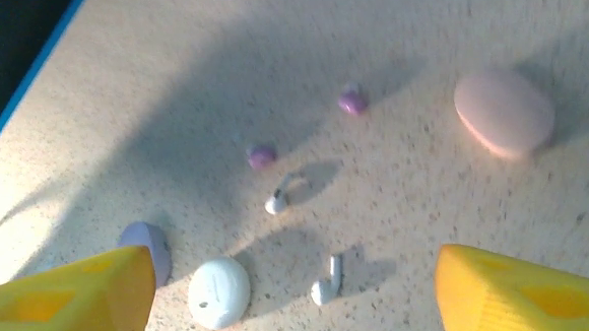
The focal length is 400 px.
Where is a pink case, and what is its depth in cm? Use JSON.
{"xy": [506, 114], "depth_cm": 22.5}
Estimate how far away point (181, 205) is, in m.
0.360
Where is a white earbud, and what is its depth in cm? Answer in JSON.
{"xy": [324, 284], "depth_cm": 25.5}
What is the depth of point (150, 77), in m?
0.467
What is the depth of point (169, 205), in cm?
36.8
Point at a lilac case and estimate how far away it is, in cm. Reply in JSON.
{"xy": [161, 256], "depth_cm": 32.9}
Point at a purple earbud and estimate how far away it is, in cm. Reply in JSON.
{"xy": [260, 155], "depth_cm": 32.1}
